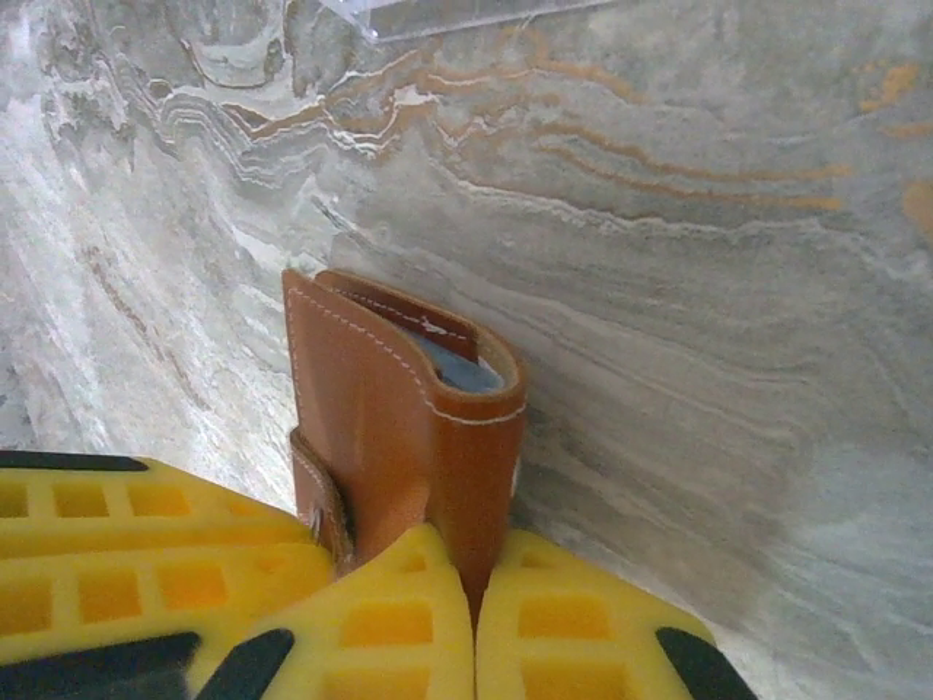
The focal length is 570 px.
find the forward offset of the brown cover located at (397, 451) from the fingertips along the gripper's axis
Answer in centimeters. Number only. 0.6
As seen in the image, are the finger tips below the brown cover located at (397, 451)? yes
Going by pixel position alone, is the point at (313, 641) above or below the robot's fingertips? below
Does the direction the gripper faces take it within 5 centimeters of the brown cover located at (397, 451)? yes
